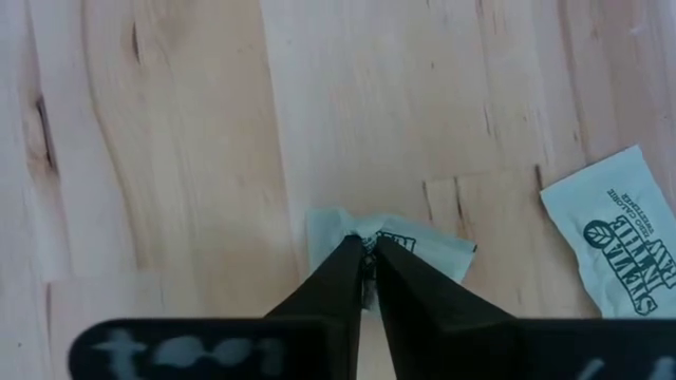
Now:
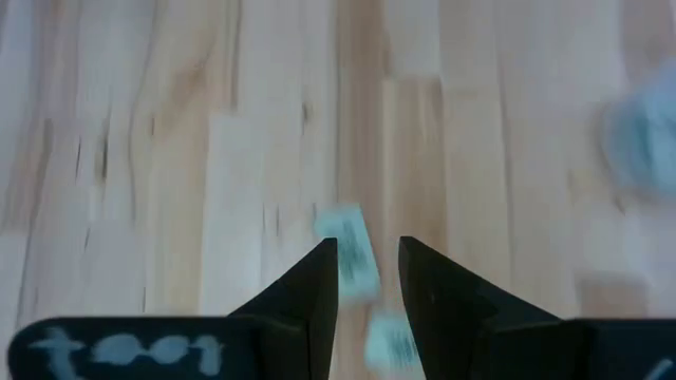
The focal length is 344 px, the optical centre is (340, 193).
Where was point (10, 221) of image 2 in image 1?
out of view
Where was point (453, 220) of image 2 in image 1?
out of view
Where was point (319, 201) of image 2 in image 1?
[544, 148]
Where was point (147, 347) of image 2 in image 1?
on the gripper
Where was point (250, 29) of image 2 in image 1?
out of view
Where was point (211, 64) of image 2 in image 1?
out of view
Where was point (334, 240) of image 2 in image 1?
on the gripper
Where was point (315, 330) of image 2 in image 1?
on the gripper
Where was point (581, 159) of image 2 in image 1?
out of view
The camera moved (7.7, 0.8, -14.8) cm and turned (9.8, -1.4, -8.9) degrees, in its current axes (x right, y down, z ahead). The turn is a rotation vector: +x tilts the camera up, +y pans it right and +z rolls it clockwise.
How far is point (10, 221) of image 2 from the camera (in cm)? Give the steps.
In image 1: out of view, so can't triangulate
Depth by eye ≈ 25.1 cm
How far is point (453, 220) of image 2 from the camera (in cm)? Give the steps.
In image 1: out of view, so can't triangulate
Depth by eye ≈ 24.1 cm
